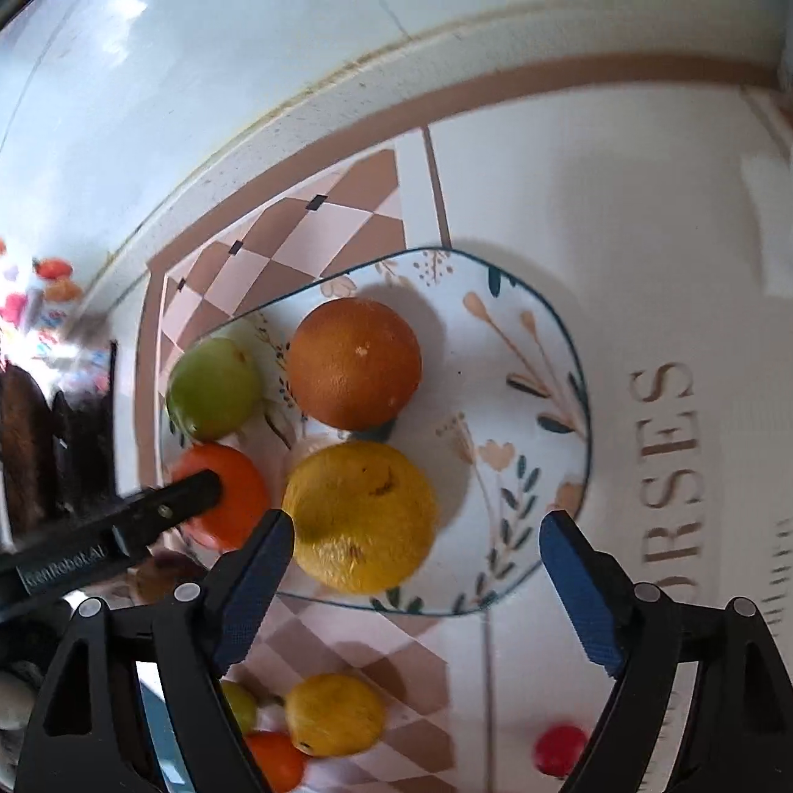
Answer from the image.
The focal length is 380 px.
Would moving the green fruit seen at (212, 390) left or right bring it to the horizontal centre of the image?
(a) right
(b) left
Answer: (a)
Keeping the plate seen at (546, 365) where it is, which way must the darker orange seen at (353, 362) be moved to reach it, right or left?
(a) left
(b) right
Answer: (b)
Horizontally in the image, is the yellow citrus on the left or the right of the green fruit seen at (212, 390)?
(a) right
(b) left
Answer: (a)
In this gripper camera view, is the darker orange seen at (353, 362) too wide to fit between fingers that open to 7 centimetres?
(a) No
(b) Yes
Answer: (a)
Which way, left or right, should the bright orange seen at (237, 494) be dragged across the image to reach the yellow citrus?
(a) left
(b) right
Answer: (b)
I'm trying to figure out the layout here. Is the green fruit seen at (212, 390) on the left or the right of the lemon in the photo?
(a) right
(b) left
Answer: (b)
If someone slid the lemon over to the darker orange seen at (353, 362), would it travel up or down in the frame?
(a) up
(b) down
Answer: (a)
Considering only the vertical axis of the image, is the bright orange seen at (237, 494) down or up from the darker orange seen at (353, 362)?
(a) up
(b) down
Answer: (b)
